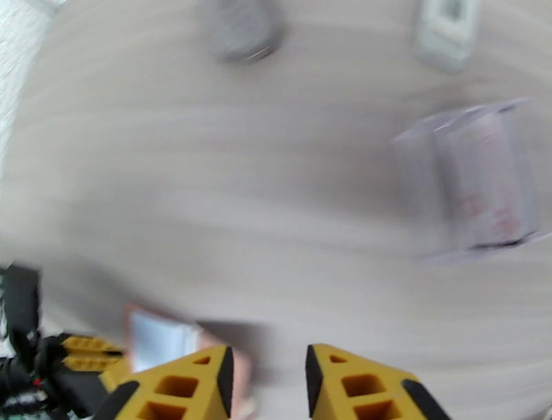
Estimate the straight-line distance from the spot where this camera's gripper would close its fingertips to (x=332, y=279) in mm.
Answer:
143

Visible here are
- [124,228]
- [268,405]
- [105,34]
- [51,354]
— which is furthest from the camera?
[105,34]

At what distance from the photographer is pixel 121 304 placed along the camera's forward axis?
274 mm

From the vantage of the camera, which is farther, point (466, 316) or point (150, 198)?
point (150, 198)

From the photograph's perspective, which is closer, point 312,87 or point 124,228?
point 312,87

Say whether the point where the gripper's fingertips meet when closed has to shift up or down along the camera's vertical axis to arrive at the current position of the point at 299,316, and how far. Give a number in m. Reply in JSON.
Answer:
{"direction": "down", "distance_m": 0.036}

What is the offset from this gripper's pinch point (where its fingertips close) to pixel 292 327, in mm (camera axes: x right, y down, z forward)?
(12, 46, 141)

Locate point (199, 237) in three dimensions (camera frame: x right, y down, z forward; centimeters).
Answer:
(-6.8, 2.1, 25.4)

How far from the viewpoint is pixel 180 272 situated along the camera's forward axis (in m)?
0.257

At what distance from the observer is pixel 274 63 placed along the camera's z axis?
0.244 m

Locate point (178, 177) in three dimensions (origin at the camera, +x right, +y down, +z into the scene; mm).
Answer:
(-90, -34, 261)

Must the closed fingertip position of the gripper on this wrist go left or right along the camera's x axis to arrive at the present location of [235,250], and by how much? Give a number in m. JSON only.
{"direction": "left", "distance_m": 0.035}

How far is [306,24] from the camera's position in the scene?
0.239 metres

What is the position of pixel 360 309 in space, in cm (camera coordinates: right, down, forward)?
(6.9, 7.7, 21.9)

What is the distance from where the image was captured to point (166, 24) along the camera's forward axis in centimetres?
27.9

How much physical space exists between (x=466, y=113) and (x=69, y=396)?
16.82 inches

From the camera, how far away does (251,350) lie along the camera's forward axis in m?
0.238

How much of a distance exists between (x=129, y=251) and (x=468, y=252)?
1.058 ft

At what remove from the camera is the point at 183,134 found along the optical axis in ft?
0.859

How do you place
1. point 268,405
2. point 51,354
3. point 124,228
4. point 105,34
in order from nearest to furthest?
point 51,354, point 268,405, point 124,228, point 105,34

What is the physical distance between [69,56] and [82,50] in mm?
44

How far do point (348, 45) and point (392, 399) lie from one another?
0.881 ft

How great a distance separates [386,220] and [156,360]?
0.264 m

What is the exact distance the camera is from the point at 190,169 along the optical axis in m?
0.258

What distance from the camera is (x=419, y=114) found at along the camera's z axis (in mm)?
213

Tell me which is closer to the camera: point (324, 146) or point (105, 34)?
point (324, 146)

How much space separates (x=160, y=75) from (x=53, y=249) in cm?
27.4
